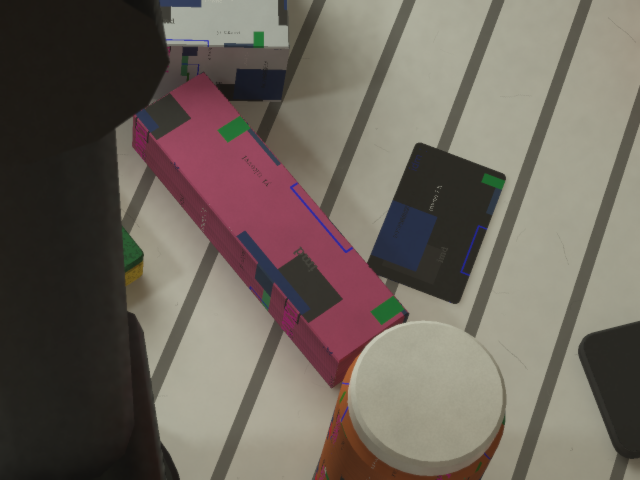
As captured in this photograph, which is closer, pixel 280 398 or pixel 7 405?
pixel 7 405

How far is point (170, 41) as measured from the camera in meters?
1.043

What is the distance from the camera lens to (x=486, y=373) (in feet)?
2.898

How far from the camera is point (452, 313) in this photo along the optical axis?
3.459ft

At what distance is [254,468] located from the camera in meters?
1.004

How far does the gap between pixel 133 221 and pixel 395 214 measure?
5.60 inches

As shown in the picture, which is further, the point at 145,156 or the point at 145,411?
the point at 145,156

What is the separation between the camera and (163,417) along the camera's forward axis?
101.2cm

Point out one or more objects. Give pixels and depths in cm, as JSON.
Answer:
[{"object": "jar", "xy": [416, 408], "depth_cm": 87.3}, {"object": "box", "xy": [265, 226], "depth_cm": 102.5}]

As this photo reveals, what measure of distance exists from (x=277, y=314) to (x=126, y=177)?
11.7 centimetres

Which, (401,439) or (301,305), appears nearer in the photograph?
(401,439)

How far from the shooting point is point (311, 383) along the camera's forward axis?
1.028 m

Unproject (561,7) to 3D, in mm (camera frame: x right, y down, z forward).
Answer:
(140, -135, 1148)

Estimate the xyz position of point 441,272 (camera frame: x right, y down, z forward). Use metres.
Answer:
(0.065, 0.018, 1.063)

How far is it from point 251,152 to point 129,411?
0.842 ft

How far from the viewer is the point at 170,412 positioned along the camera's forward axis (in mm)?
1013

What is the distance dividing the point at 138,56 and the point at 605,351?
59.6 centimetres

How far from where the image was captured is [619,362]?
1042 millimetres
